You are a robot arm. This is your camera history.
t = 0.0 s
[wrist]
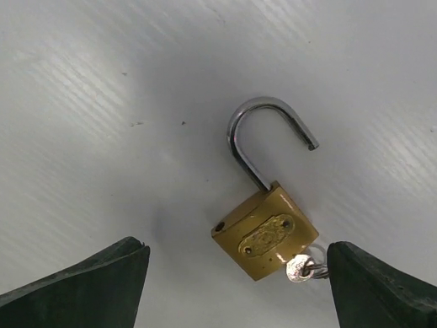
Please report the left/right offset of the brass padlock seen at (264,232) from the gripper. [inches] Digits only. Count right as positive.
+0.5
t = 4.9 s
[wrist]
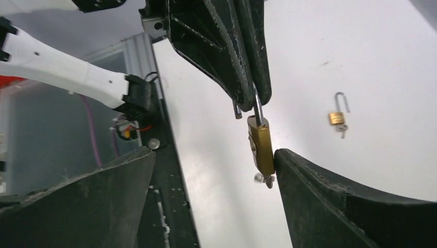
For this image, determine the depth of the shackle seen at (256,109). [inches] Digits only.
5.2
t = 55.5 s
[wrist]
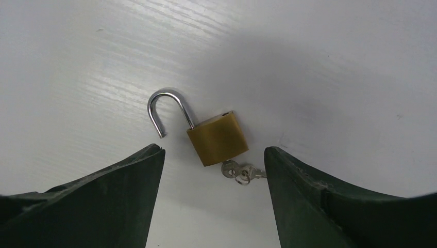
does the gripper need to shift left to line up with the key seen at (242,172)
Nope.
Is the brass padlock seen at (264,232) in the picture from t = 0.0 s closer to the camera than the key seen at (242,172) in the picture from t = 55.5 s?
Yep.
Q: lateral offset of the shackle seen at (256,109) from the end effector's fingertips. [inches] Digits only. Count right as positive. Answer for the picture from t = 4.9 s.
+1.0
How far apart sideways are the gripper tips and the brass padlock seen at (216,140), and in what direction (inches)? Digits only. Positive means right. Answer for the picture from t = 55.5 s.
+0.1
